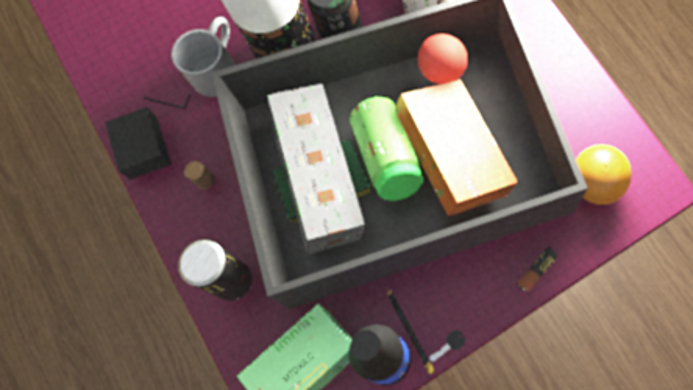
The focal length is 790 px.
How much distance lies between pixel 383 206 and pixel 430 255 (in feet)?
0.352

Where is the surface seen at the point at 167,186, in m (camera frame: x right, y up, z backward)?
(-0.241, 0.014, -1.139)

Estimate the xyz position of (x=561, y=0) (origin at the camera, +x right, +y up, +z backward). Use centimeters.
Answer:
(60.3, 54.9, -213.1)

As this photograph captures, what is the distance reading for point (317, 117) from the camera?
1053mm

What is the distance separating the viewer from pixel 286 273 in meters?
1.075

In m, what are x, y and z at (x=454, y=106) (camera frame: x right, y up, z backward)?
(0.144, 0.117, -1.036)

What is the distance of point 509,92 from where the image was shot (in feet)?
3.606

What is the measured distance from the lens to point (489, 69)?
3.652ft

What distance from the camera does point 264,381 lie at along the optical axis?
3.193 ft

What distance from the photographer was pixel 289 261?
108.2 centimetres

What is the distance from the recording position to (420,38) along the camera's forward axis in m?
1.083

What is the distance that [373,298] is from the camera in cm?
105.5

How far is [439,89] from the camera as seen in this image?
41.10 inches
